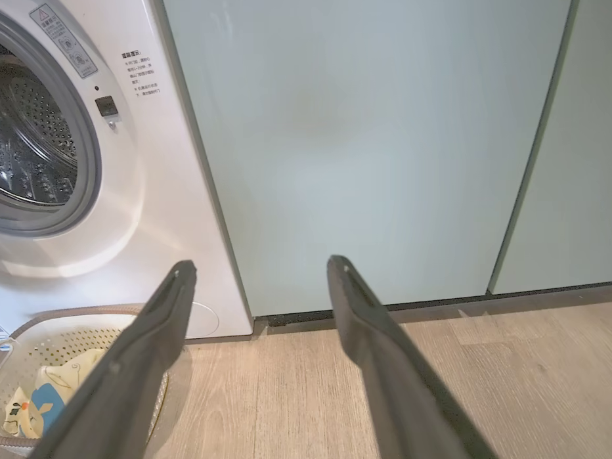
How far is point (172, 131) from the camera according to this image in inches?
14.73

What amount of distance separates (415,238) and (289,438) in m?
0.367

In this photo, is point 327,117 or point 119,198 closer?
point 327,117

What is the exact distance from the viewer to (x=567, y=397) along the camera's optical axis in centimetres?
53.9

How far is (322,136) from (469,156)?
19.7cm

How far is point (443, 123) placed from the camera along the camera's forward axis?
415mm

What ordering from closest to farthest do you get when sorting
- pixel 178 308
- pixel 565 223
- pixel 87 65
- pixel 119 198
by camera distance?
pixel 178 308
pixel 87 65
pixel 119 198
pixel 565 223

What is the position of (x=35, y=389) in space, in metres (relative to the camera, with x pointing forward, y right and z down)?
(0.451, -0.431, 0.258)

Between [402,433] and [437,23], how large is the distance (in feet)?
1.309

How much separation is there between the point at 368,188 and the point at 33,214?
527mm

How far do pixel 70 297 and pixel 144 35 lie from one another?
0.477m

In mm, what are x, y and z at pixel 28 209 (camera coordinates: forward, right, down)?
(470, -461, -33)

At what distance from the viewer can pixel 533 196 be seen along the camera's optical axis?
0.495 metres

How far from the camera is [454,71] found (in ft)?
1.246

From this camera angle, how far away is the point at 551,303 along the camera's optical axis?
0.687m

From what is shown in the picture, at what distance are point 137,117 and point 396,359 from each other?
1.303 ft

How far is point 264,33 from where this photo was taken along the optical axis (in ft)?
1.078

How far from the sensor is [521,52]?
1.237 feet

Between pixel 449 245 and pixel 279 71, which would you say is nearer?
pixel 279 71

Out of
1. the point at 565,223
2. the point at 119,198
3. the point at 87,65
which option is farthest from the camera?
the point at 565,223

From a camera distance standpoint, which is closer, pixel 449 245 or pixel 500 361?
pixel 449 245

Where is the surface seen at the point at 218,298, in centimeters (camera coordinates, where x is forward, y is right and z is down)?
(55.7, -15.6, 12.3)

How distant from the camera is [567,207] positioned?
1.684ft
